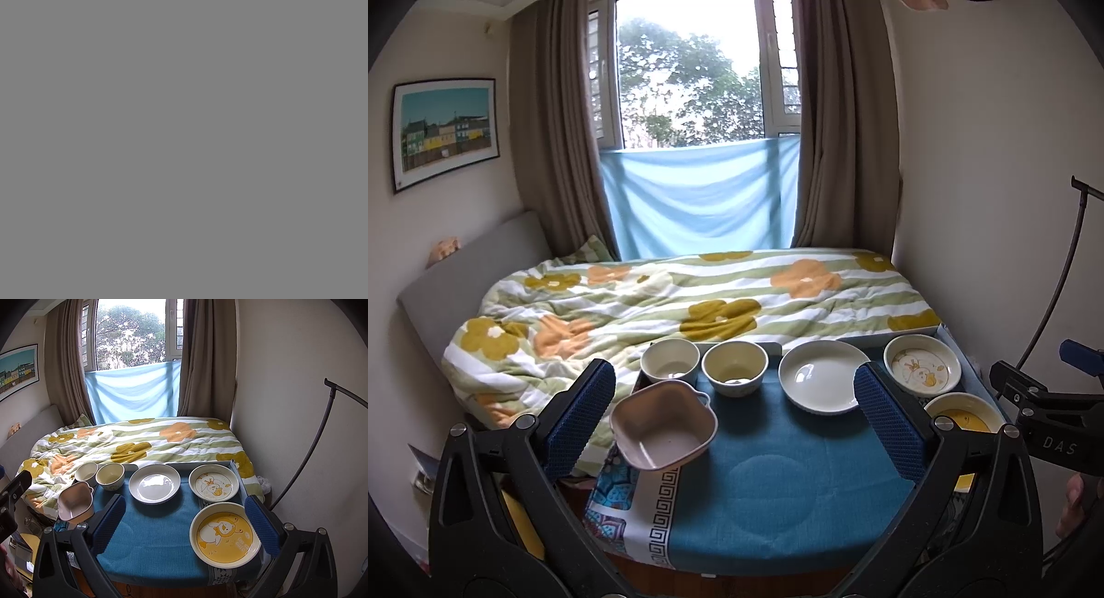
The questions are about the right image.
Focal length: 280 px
Quick one: depth of the cream bowl seen at [734, 368]? Reply in plain English. -> The cream bowl seen at [734, 368] sits about 51.7cm away.
How far is the cream bowl seen at [734, 368] located from the blue-clothed table seen at [782, 496]? Reply in plain English. -> approx 26.1cm
Say the depth of the white bowl seen at [669, 362]. Reply in plain English. -> Around 53.8cm.
From the camera's point of view, is the blue-clothed table seen at [782, 496] or the flowered quilt seen at [690, 304] farther away? Reply in plain English. -> Looks like the flowered quilt.
camera to the white duck plate seen at [923, 370] distance pls
Reply in plain English. -> The depth is 46.0cm.
Would you say the plain white plate seen at [821, 382] lies more than 100cm from where the camera is? (Y/N) -> N
How far into the scene is the pink square bowl seen at [662, 430], counting from the camera? Reply in plain English. -> 41.1cm or so.
